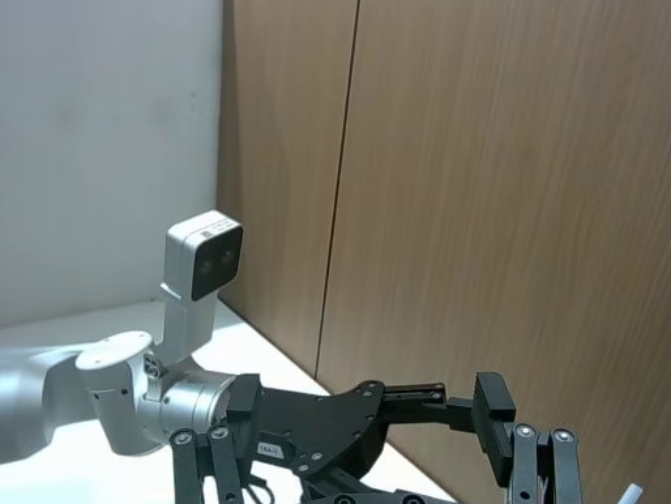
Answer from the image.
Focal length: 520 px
Seen from the camera, the point at 368,351 lies at a depth of 27 inches.
The range from the camera to the point at 11,192 is 31 inches.
A string stretched from the point at 11,192 to the point at 62,37 would measure 10 inches.
As for the point at 62,37 and the point at 449,299, the farther away is the point at 62,37.
The 3D distance between the point at 248,75 and the point at 368,351 comes to 19 inches.
